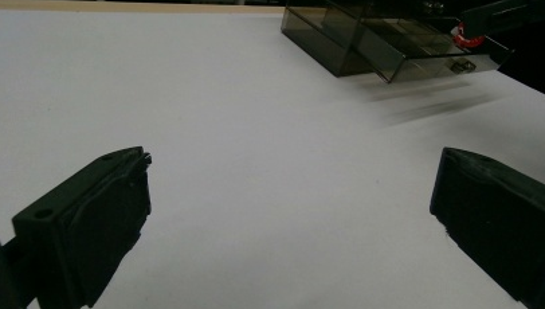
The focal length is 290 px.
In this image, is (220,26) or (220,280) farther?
(220,26)

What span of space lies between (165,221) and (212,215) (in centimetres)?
2.7

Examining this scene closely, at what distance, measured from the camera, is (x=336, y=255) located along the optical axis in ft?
0.583

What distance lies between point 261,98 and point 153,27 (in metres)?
0.183

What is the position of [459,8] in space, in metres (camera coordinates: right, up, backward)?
(0.252, 0.196, -0.389)

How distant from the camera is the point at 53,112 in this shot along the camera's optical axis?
0.216m

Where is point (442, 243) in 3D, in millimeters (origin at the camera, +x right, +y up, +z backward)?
(119, -63, -203)

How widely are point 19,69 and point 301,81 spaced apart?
26.3 cm

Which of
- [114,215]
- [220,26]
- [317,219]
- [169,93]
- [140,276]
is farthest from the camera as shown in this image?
[220,26]

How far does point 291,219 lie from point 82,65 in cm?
23.9

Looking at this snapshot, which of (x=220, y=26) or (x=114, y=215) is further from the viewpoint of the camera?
(x=220, y=26)

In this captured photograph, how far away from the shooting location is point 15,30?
28.6 cm

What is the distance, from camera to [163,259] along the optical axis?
0.503 feet

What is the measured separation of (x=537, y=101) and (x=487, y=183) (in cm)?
53.9

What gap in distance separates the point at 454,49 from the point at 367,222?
36.8 centimetres

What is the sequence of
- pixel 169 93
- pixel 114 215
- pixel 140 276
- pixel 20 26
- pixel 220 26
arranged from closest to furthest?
pixel 114 215
pixel 140 276
pixel 169 93
pixel 20 26
pixel 220 26

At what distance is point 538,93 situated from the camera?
489mm

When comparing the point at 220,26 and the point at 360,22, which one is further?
the point at 220,26

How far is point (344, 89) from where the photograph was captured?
34.4cm

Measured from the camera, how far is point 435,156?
28.2 centimetres

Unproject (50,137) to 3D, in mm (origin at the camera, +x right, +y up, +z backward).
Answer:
(-152, 11, -197)

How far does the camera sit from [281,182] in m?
0.213

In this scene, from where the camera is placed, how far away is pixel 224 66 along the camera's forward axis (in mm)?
323
